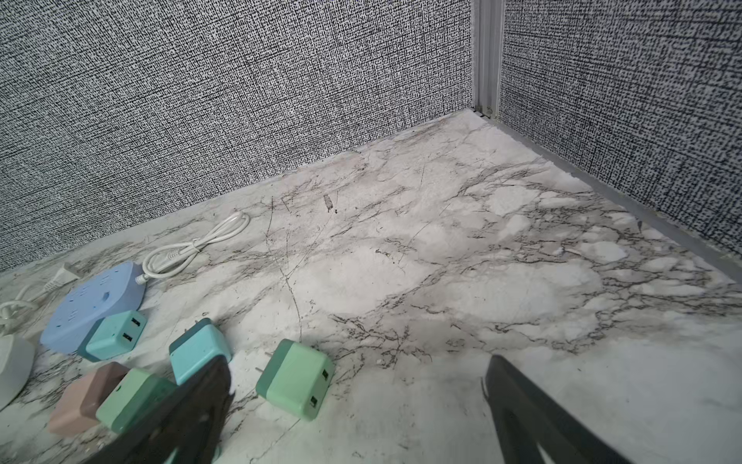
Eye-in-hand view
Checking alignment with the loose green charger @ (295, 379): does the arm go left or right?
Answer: left
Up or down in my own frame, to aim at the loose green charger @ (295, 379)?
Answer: down
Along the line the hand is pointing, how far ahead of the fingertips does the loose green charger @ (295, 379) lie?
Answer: about 2.4 inches
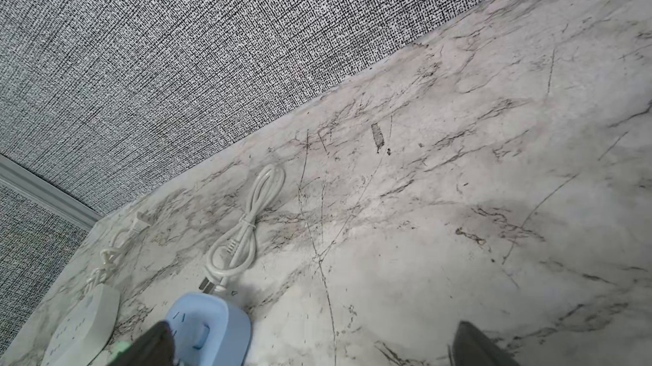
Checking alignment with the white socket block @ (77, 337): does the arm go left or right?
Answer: left
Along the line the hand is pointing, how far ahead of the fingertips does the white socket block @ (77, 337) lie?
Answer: about 6.7 inches
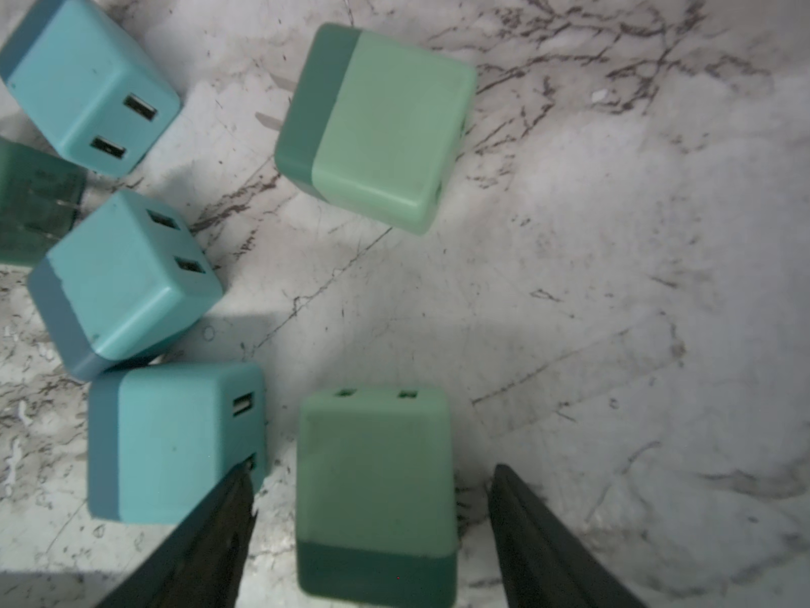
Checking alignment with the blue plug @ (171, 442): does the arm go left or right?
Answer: left
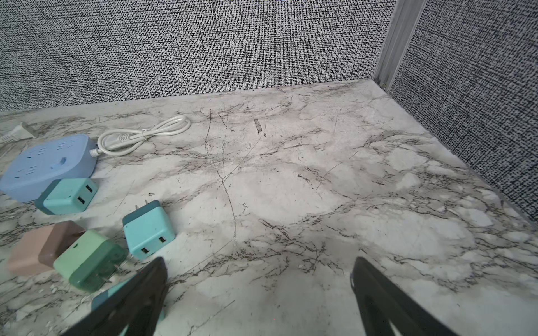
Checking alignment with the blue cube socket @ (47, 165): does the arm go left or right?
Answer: left
